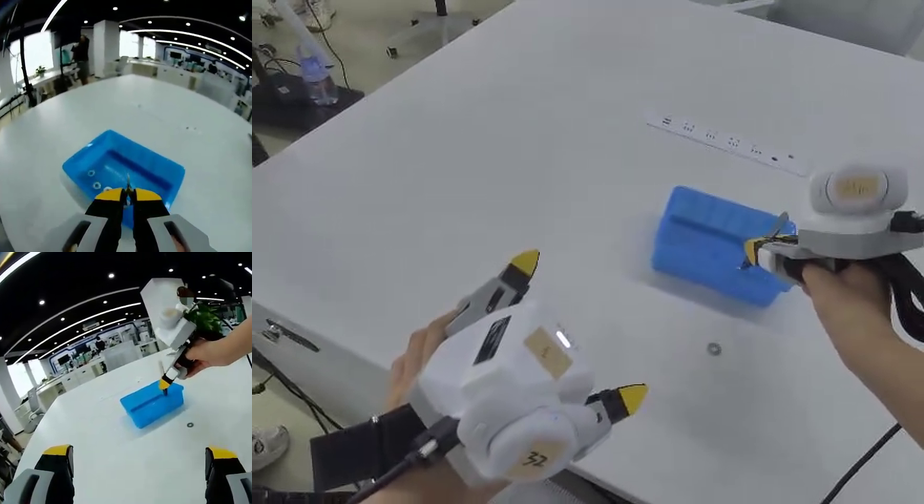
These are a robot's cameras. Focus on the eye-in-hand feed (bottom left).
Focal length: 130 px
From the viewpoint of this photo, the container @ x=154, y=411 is 30.5 cm away.
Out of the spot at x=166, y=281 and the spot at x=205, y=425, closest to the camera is the spot at x=205, y=425.
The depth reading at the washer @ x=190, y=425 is 24.9 cm.
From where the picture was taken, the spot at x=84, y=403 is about 64.0 cm away.
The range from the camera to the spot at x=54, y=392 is 293.8 cm.
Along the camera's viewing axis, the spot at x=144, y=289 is 312.1 cm out.
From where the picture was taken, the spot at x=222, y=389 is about 30.8 cm away.
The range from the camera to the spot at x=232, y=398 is 25.2 cm.
